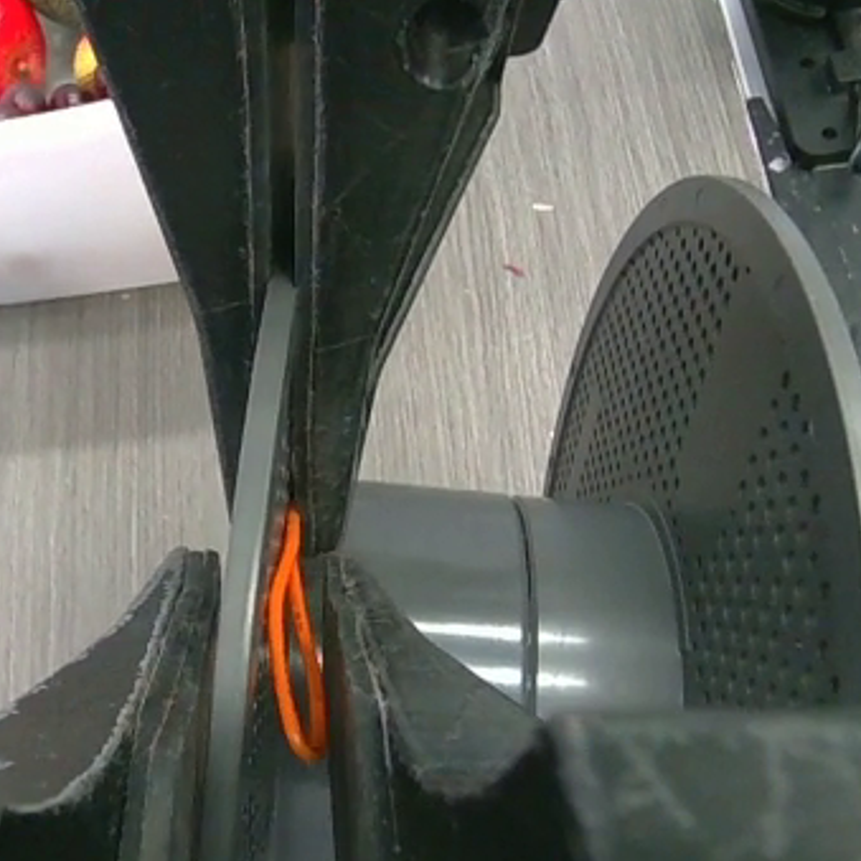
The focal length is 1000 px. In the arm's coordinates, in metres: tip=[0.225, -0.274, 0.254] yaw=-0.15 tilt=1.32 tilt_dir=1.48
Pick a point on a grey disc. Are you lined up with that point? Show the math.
Grey disc: at (714, 410)
Where the gripper would land, going straight down: (413, 774)
Gap right in the picture ≈ 0.068 m
Gap up in the picture ≈ 0.021 m
Picture right, in the arm's axes = (cos(yaw), sin(yaw)) = (cos(-0.15), sin(-0.15)) = (0.989, -0.149)
Picture up, in the arm's axes = (-sin(yaw), cos(yaw)) = (0.149, 0.989)
Move = gap right · picture right + gap up · picture up = 0.068 · (0.989, -0.149) + 0.021 · (0.149, 0.989) = (0.070, 0.011) m
Goal = tip + move = (0.225, -0.274) + (0.070, 0.011) = (0.295, -0.263) m
Length of the move = √(0.070² + 0.011²) = 0.071 m
Lined up (within 0.02 m)? 0.071 ≥ 0.02, so no
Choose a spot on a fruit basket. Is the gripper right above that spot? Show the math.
Fruit basket: at (21, 209)
Where the gripper would land, going straight down: (413, 774)
Gap right in the picture ≈ -0.130 m
Gap up in the picture ≈ 0.200 m
Picture right, in the arm's axes = (cos(yaw), sin(yaw)) = (cos(-0.15), sin(-0.15)) = (0.989, -0.149)
Picture up, in the arm's axes = (-sin(yaw), cos(yaw)) = (0.149, 0.989)
Move = gap right · picture right + gap up · picture up = -0.130 · (0.989, -0.149) + 0.200 · (0.149, 0.989) = (-0.099, 0.217) m
Goal = tip + move = (0.225, -0.274) + (-0.099, 0.217) = (0.126, -0.057) m
Length of the move = √((-0.099)² + 0.217²) = 0.239 m
Lined up (within 0.02 m)? 0.239 ≥ 0.02, so no
